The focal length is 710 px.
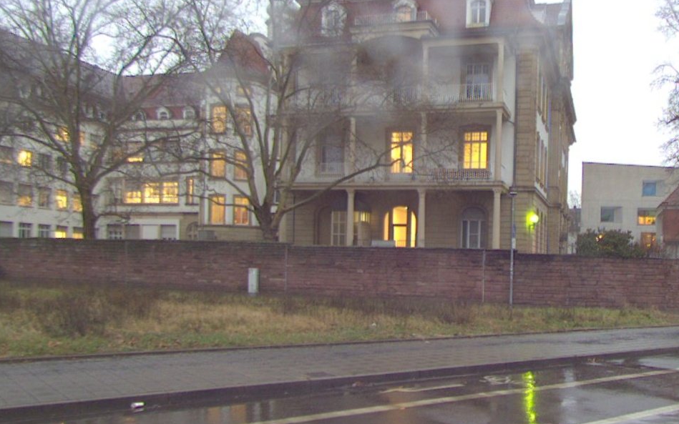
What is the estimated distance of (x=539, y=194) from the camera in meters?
44.8

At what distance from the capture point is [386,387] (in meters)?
9.74

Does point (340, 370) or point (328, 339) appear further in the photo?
point (328, 339)

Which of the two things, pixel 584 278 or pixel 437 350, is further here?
pixel 584 278

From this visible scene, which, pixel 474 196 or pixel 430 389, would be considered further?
pixel 474 196

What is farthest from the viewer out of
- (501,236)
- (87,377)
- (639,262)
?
(501,236)

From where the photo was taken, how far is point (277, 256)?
110ft

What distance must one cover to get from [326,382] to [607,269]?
74.8ft

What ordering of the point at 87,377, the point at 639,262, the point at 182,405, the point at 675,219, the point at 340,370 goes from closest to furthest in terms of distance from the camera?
the point at 182,405 → the point at 87,377 → the point at 340,370 → the point at 639,262 → the point at 675,219

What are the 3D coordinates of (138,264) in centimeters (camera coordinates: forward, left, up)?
(3673, 996, -255)

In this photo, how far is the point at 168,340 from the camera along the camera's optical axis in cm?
1234

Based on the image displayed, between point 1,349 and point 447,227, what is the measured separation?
34.7 m

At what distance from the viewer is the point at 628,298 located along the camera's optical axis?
24008 mm

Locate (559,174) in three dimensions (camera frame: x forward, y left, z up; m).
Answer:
(54.80, -17.35, 2.92)

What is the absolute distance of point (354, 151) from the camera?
43205 mm

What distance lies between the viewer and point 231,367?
10.3 m

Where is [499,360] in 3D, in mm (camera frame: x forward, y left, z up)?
(11904, -2761, -2465)

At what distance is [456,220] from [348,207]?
6.70m

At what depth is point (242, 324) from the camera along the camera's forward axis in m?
14.3

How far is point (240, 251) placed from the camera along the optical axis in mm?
34254

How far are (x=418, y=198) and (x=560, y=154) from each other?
1734 cm

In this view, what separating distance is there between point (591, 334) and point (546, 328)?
110 centimetres

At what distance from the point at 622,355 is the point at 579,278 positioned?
1620 centimetres
